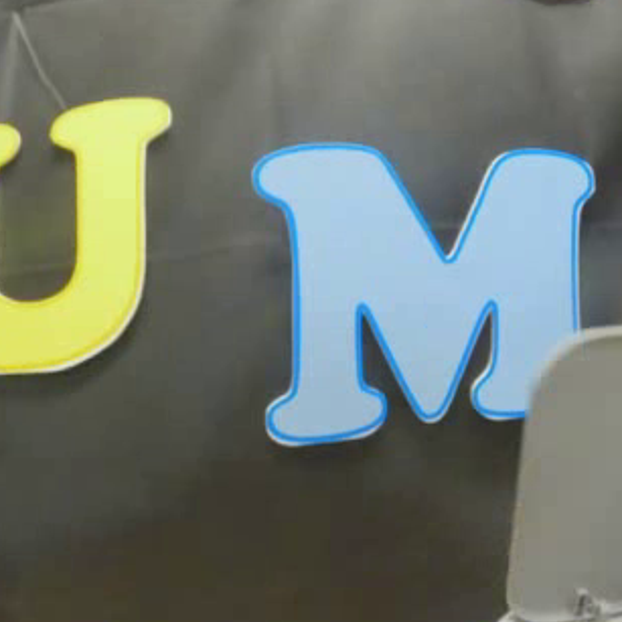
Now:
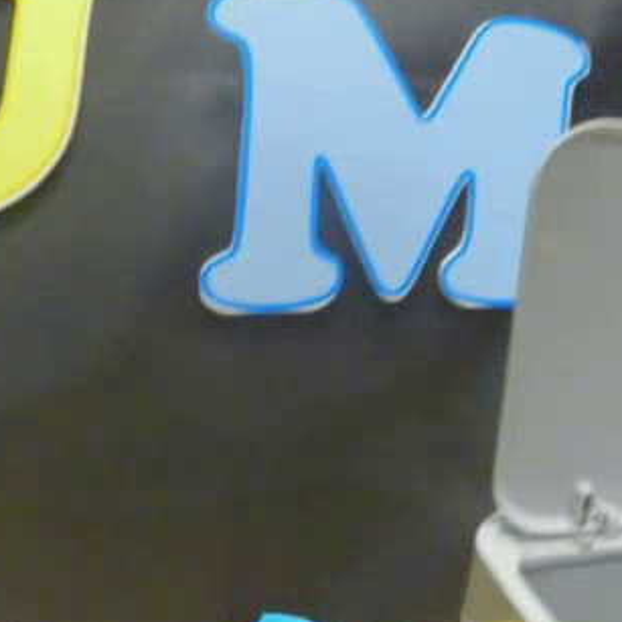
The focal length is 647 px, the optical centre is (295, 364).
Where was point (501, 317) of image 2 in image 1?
[518, 436]
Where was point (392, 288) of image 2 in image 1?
[430, 412]
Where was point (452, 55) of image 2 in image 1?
[470, 194]
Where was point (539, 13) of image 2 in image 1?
[546, 137]
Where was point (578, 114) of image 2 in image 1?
[585, 233]
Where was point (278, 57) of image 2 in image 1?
[317, 218]
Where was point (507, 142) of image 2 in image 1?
[523, 271]
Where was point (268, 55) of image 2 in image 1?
[308, 217]
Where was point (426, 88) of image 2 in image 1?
[448, 229]
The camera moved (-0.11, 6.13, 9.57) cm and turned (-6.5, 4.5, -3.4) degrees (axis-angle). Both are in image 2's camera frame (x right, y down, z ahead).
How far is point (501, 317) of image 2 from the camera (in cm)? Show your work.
Match in image 1: (518, 436)
Lens distortion: too large to triangulate
Depth by eye ≈ 58.2 cm
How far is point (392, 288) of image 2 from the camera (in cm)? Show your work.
Match in image 1: (430, 412)
Lens distortion: too large to triangulate
Depth by eye ≈ 56.8 cm
